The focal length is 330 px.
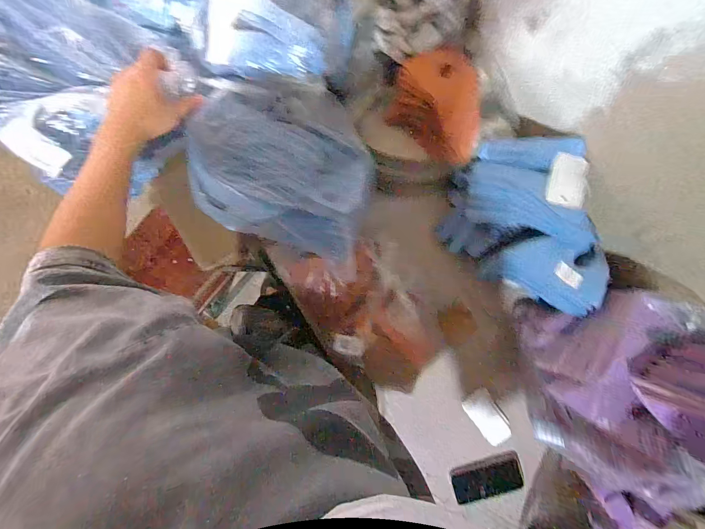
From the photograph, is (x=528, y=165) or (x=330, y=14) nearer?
(x=330, y=14)

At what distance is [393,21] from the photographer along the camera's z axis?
1.956 feet

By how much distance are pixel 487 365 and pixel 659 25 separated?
0.608 metres

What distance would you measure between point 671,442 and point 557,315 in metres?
0.241

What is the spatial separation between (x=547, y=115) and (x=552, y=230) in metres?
0.209

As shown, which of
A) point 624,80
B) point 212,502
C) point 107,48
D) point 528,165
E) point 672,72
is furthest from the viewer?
point 528,165

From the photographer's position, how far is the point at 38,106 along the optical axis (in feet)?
1.512

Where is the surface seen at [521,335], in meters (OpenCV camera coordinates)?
(0.351, 0.146, 0.688)

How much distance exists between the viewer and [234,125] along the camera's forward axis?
491 mm

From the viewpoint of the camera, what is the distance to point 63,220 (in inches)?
15.06

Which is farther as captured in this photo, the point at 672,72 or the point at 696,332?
the point at 696,332

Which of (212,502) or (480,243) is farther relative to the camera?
(480,243)

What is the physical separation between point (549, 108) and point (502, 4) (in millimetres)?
184

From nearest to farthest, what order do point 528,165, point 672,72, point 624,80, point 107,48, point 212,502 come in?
point 212,502 < point 672,72 < point 624,80 < point 107,48 < point 528,165

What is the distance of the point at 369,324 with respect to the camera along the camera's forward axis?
2.035 ft

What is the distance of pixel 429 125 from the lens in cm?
63.9

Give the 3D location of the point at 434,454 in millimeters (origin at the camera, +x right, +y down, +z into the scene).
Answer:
(183, 421, 738)

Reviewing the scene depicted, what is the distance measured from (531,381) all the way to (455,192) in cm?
40.2

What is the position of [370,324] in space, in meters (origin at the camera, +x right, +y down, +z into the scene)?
(0.034, 0.113, 0.621)

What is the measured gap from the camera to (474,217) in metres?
0.675

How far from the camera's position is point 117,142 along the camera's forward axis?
0.431 meters

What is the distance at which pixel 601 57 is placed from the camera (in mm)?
466

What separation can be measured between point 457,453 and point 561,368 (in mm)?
305
